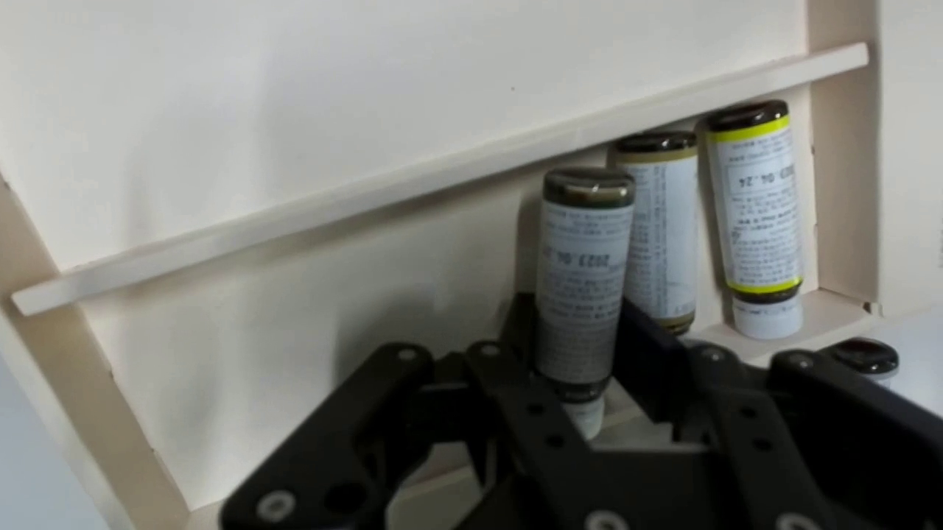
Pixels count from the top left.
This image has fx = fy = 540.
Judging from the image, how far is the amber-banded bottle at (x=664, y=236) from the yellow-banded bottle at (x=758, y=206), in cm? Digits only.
3
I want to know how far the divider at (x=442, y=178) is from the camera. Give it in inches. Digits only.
6
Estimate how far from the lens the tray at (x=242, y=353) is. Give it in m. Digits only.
0.17
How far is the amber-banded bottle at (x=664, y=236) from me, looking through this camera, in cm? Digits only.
16
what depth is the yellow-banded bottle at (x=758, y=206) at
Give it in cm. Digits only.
17
